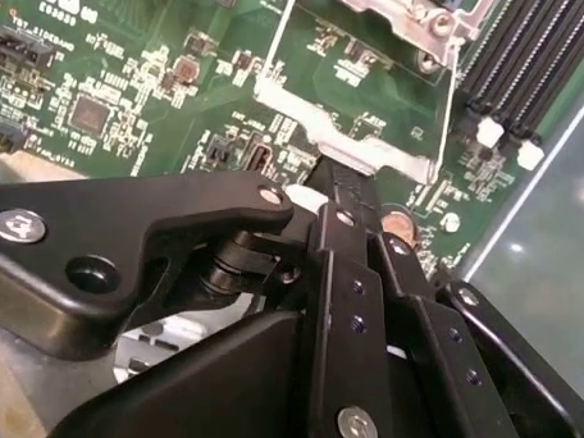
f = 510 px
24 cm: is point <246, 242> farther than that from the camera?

nope

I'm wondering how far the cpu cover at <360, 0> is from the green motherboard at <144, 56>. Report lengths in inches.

3.0 in

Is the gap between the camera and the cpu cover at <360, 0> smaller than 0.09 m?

nope

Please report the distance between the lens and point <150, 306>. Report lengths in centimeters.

9.5 cm

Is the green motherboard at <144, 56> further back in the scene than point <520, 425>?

yep

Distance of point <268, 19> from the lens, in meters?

0.173 m

